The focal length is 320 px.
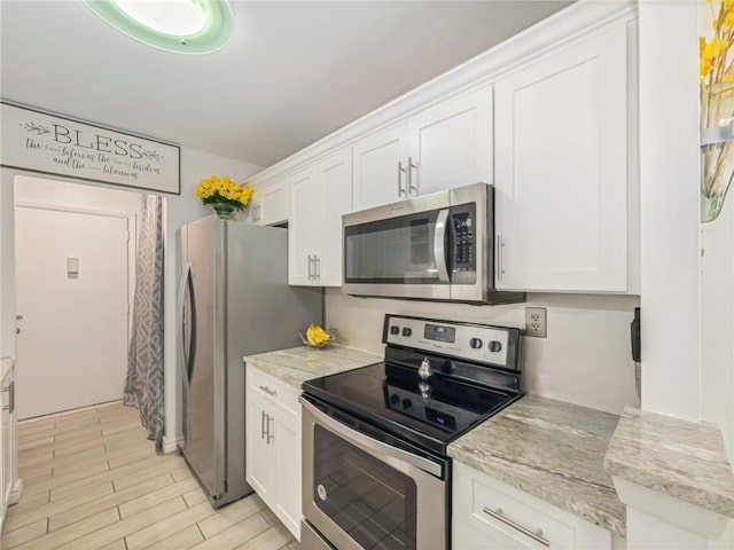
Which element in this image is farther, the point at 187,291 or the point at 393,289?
the point at 187,291

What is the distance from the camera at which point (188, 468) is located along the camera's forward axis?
241 centimetres

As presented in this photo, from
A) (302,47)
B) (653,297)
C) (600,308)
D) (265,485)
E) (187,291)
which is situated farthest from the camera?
(187,291)

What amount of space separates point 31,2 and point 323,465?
2.24 m

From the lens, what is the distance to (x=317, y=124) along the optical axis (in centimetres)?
230

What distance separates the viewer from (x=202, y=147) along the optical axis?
8.79ft

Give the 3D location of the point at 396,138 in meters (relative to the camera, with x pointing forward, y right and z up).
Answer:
(1.56, 0.14, 0.66)

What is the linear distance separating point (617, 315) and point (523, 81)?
917 millimetres

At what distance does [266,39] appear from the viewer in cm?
146

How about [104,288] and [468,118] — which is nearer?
[468,118]

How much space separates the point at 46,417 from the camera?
3186 mm

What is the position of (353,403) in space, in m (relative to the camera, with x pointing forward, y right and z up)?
(1.30, -0.05, -0.51)

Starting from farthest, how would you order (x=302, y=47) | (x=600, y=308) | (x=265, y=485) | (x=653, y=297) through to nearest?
(x=265, y=485), (x=302, y=47), (x=600, y=308), (x=653, y=297)

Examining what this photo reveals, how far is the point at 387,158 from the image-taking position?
5.28ft

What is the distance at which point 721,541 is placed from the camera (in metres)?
0.82

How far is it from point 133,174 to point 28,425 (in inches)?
105

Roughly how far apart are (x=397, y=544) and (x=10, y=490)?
2463mm

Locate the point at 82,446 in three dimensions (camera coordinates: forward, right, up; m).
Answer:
(2.70, -2.37, -1.42)

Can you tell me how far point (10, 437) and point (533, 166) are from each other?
3.20 meters

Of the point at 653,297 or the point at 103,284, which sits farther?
the point at 103,284

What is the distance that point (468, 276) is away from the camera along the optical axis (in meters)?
1.22

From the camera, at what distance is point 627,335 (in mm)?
1189

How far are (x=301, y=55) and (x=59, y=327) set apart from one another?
12.0 ft
